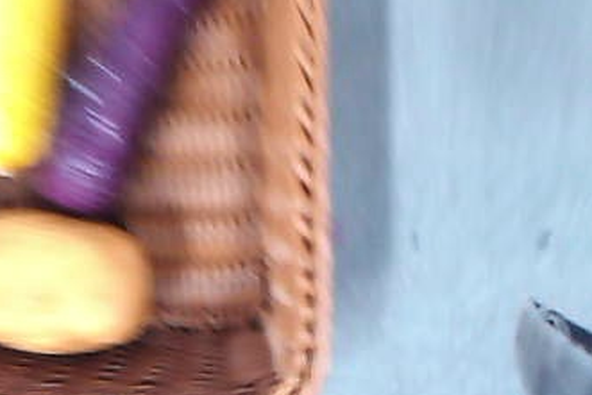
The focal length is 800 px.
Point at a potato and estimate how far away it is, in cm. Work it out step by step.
Pixel: (45, 281)
Endpoints: (38, 211), (38, 351)
Apparent size = 351 - 211 = 140 px
Real size ≈ 5.4 cm
Distance from the camera = focal length * real size / apparent size = 800 * 5.4 / 140 = 30.9 cm
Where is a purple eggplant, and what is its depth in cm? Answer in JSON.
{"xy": [117, 83], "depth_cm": 32.2}
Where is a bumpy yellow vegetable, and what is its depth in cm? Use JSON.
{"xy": [0, 25], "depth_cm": 33.4}
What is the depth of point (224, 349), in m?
0.336
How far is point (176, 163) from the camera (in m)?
0.362
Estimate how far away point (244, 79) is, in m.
0.360
